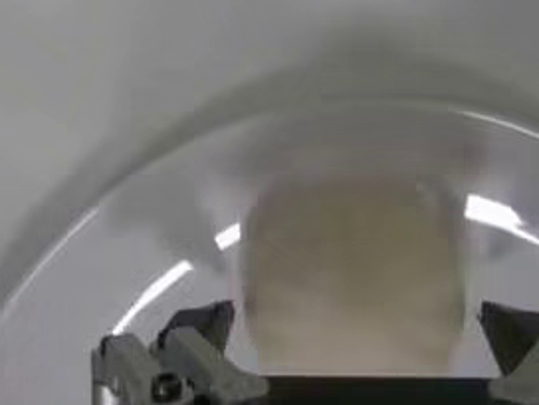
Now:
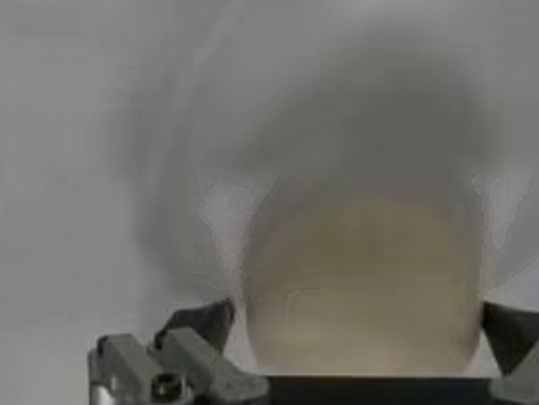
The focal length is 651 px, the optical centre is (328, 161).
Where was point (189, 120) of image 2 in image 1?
out of view
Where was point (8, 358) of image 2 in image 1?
out of view
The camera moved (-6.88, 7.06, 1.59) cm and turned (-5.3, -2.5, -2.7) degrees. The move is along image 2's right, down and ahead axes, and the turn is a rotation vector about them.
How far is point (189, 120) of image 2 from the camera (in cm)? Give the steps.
In image 1: out of view, so can't triangulate
Estimated depth ≈ 22.4 cm
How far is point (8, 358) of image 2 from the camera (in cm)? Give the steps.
In image 1: out of view, so can't triangulate
Estimated depth ≈ 24.2 cm
